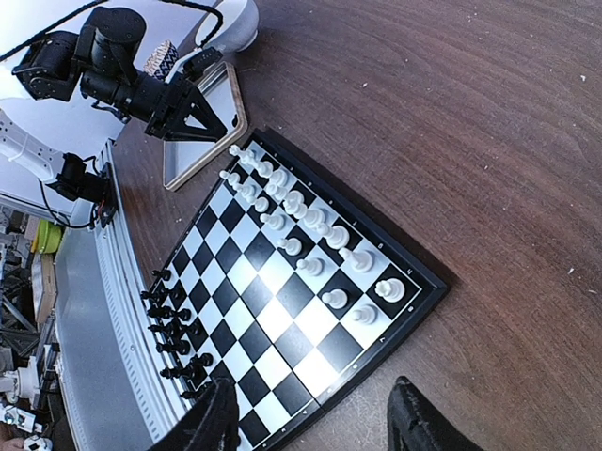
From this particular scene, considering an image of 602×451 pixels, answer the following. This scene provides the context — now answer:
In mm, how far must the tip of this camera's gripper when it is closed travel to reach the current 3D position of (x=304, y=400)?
182

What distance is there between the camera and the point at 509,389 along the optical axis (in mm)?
176

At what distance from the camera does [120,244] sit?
0.538m

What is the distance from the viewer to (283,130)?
1.200 ft

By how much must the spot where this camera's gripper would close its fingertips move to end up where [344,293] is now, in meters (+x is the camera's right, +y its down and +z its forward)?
(0.030, 0.002, 0.160)

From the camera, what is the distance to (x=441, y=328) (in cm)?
21.9

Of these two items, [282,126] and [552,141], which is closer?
[552,141]

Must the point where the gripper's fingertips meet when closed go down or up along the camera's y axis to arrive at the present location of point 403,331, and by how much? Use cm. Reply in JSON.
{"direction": "down", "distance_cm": 2.5}

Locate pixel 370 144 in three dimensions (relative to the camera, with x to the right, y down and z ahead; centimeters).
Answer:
(6.2, -7.6, 29.6)

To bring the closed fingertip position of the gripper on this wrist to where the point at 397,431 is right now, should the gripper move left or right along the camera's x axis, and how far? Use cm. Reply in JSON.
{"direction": "right", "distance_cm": 2.6}

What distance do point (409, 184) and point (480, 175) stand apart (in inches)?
2.43

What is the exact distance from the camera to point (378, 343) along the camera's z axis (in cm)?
22.7

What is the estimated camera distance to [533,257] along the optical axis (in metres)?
0.192

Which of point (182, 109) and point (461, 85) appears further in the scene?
point (182, 109)

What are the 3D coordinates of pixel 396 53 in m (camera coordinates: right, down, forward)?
(0.099, -0.186, 0.305)

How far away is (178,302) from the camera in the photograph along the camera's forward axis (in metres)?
0.369

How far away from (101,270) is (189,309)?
1.177 feet

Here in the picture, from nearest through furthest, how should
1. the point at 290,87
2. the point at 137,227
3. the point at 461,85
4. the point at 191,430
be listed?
the point at 191,430 < the point at 461,85 < the point at 290,87 < the point at 137,227

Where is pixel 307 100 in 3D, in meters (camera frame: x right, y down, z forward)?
(0.002, -0.145, 0.358)

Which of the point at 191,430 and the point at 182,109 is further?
the point at 182,109

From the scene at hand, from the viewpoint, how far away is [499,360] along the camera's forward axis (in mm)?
187

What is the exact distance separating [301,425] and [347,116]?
302mm

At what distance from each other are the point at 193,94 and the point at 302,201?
0.668 ft

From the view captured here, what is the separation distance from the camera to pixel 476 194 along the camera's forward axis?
0.229m

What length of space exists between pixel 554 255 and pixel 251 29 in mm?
494

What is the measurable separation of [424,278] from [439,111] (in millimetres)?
153

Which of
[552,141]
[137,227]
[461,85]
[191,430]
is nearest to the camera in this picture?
[191,430]
